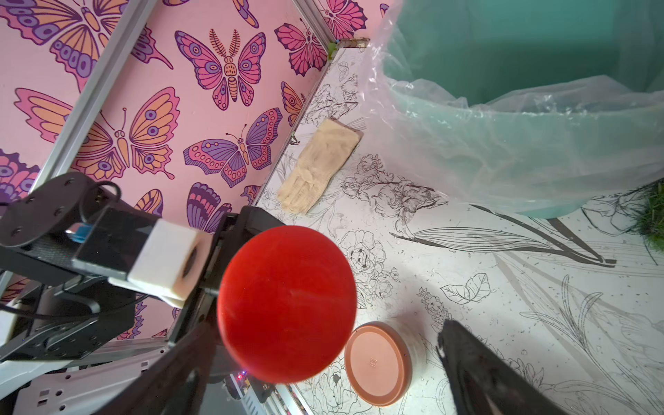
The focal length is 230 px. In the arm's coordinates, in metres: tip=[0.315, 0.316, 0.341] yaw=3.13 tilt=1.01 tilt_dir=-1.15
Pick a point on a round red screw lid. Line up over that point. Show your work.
Round red screw lid: pixel (288, 305)
Spot straight below the gripper: (337, 335)
Offset right in the image ≈ -0.013 m
Offset up in the image ≈ 0.010 m
Image right, in the arm's axes = (cos(yaw), sin(yaw)) = (cos(3.13), sin(3.13)) = (-1.000, 0.012)
Image up, in the arm's axes = (-sin(yaw), cos(yaw)) = (-0.012, -1.000)
Move = offset right × image right + offset up × image up = -0.013 × (-1.000, 0.012) + 0.010 × (-0.012, -1.000) = (0.013, -0.010) m
Target = tip + move = (0.315, 0.316) + (0.013, -0.010) = (0.328, 0.306) m
Distance to move = √(0.013² + (-0.010)²) = 0.016 m
Lined up already (within 0.02 m)? 0.016 < 0.02, so yes
